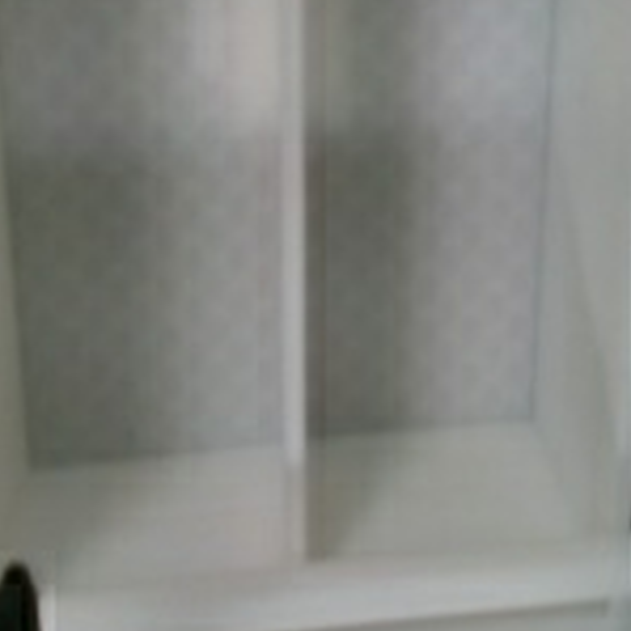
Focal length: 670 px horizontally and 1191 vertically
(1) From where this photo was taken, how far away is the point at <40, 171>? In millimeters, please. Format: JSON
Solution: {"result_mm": 151}
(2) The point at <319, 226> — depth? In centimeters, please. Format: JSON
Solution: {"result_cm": 15.7}
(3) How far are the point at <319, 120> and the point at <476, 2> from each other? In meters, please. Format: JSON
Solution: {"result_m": 0.038}
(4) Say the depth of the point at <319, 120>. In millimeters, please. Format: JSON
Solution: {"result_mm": 152}
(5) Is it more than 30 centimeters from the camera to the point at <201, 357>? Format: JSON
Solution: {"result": false}
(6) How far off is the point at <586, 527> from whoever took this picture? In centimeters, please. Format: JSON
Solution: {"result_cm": 13.8}
